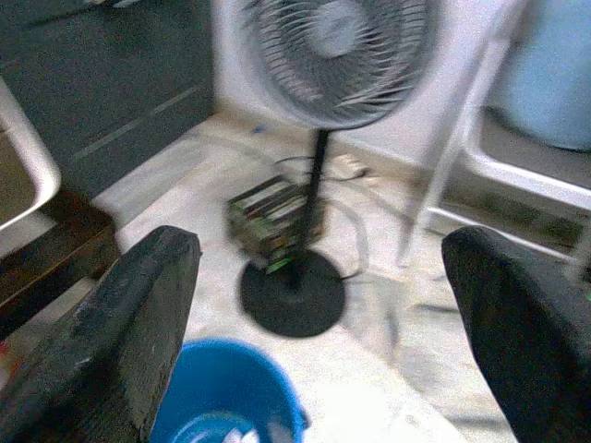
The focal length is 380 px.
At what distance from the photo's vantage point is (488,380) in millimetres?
80

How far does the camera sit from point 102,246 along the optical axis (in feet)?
1.726

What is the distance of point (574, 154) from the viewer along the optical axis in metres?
0.863

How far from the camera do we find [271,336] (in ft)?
2.861

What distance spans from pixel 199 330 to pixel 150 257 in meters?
0.852

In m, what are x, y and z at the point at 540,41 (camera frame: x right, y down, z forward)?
(0.566, -0.413, 0.862)

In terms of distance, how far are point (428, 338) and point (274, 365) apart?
477mm

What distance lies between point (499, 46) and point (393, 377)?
32.82 inches

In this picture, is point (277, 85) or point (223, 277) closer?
point (277, 85)

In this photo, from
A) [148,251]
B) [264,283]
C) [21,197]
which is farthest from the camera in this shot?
[264,283]

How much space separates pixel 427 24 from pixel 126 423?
488mm

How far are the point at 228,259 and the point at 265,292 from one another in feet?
0.482

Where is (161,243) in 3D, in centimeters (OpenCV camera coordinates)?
(-3.0, 0.5, 8.4)

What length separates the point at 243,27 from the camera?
478 mm

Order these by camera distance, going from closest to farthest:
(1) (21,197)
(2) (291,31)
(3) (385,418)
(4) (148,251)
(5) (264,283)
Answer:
(4) (148,251) → (1) (21,197) → (2) (291,31) → (3) (385,418) → (5) (264,283)

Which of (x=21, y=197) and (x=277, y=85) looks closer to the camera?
(x=21, y=197)

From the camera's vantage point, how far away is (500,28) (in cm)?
91.3

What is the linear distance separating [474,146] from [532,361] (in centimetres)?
89.4

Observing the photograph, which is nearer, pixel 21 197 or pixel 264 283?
pixel 21 197

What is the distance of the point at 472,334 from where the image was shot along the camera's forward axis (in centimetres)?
8.8

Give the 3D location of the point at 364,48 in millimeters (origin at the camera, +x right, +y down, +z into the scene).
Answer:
(85, -211, 459)

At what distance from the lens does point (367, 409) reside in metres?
0.783

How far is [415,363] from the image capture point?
2.814 ft
